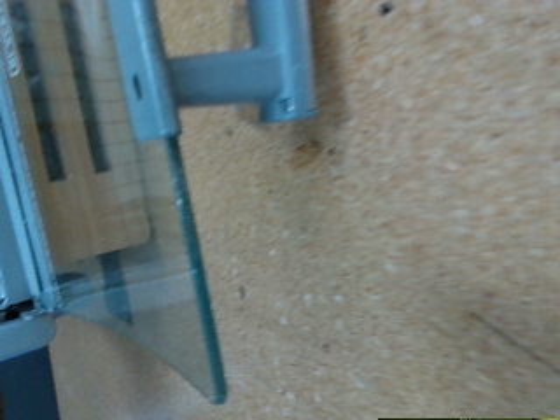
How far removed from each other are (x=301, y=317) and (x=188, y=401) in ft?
0.541

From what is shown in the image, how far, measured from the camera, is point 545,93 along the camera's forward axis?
11.8 cm

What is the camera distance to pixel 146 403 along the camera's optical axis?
1.378 feet

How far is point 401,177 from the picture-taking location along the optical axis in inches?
6.15

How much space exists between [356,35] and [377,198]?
0.049m

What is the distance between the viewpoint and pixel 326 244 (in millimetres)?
192

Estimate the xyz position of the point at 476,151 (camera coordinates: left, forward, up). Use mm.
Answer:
(-47, 135, 14)

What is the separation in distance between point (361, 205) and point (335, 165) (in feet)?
0.055

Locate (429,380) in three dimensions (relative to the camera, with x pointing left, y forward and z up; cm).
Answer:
(-4.3, 16.6, -5.3)

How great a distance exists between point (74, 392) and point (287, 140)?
1.915 ft

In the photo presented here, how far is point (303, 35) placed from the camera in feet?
0.496

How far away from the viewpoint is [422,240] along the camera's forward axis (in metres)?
0.155

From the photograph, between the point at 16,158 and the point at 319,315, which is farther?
the point at 16,158

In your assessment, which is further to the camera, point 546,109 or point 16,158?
point 16,158

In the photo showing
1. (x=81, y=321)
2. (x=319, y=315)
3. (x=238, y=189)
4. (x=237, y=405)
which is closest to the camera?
(x=319, y=315)

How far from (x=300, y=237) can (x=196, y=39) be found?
98 millimetres

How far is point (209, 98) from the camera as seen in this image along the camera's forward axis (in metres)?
0.141

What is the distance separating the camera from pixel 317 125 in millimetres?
181

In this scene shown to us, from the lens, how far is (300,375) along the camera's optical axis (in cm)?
22.7

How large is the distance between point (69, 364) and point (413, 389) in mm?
572

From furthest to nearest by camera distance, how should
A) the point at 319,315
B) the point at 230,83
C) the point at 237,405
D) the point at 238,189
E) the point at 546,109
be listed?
the point at 237,405, the point at 238,189, the point at 319,315, the point at 230,83, the point at 546,109

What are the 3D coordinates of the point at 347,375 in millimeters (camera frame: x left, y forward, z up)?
(-22, 200, -62)

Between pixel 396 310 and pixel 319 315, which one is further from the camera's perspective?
pixel 319 315
